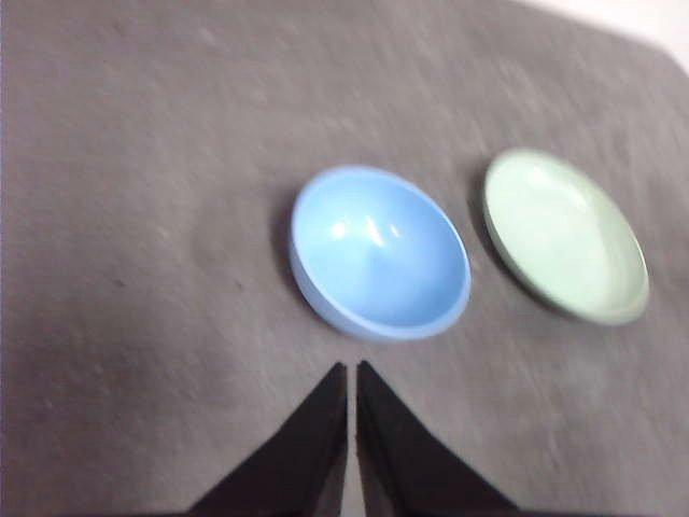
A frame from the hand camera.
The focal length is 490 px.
* **gripper tip distance to the blue bowl near 379,252 (cm):** 27.0
